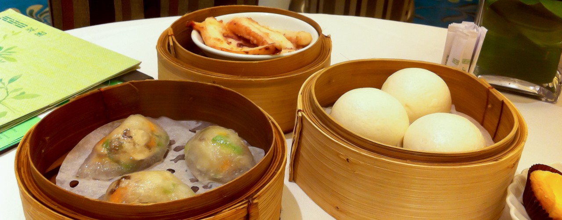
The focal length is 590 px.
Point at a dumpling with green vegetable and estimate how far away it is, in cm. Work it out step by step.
Position in the image: (148, 188)
Edge pixels: (106, 191), (188, 186)
Size in pixels = sqrt((188 - 106)^2 + (191 - 186)^2) = 82 px
Real size ≈ 5.1 cm
Depth = focal length * real size / size in pixels = 590 * 5.1 / 82 = 36.7 cm
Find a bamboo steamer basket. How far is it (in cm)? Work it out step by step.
Position in the image: (244, 75)
Edge pixels: (156, 46), (326, 66)
Size in pixels = sqrt((326 - 156)^2 + (66 - 46)^2) = 171 px
Real size ≈ 13.9 cm
Depth = focal length * real size / size in pixels = 590 * 13.9 / 171 = 48.0 cm
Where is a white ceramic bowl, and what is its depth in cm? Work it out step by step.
Position in the image: (263, 21)
Edge pixels: (196, 45), (311, 26)
Size in pixels = sqrt((311 - 196)^2 + (45 - 26)^2) = 117 px
Real size ≈ 11.1 cm
Depth = focal length * real size / size in pixels = 590 * 11.1 / 117 = 56.0 cm
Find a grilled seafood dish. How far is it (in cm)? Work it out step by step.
Position in the image: (249, 37)
Edge pixels: (187, 24), (308, 44)
Size in pixels = sqrt((308 - 187)^2 + (44 - 24)^2) = 123 px
Real size ≈ 10.8 cm
Depth = focal length * real size / size in pixels = 590 * 10.8 / 123 = 51.8 cm
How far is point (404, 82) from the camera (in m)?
0.463
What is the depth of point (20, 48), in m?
0.572
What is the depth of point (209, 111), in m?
0.449
